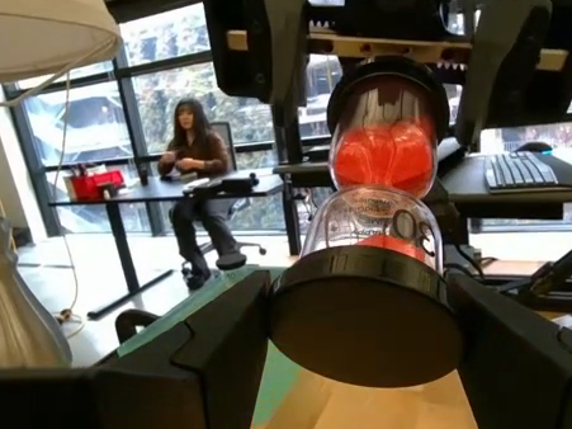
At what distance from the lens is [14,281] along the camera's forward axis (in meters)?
0.328

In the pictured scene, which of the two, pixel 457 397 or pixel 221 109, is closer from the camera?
pixel 457 397

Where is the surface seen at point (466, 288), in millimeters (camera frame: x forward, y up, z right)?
(90, -17, 41)

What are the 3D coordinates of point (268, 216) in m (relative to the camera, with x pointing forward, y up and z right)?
(3.522, -0.017, -0.143)

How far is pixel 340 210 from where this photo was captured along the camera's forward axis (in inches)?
4.18

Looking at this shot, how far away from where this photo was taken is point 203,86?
12.156 feet

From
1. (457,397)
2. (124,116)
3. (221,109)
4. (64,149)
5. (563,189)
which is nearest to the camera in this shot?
(457,397)

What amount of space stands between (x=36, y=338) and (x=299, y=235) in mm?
2146

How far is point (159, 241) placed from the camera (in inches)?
162.33

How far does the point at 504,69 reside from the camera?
0.180 meters

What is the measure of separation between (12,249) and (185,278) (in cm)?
296.4

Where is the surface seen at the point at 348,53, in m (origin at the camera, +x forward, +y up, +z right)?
(0.207, 0.081, 0.032)

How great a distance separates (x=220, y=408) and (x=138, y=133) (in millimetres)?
4310

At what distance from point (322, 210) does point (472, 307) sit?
45 mm

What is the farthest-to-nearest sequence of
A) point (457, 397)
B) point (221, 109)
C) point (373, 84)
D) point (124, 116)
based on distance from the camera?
point (124, 116) > point (221, 109) > point (457, 397) > point (373, 84)

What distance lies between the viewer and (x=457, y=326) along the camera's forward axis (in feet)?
0.272

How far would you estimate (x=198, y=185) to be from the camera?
2.229m

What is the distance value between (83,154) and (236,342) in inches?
188.78

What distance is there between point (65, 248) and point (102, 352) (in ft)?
8.391

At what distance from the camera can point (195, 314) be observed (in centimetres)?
8.0

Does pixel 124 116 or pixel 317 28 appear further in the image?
pixel 124 116

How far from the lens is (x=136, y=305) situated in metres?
2.920

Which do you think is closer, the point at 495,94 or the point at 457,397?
the point at 495,94
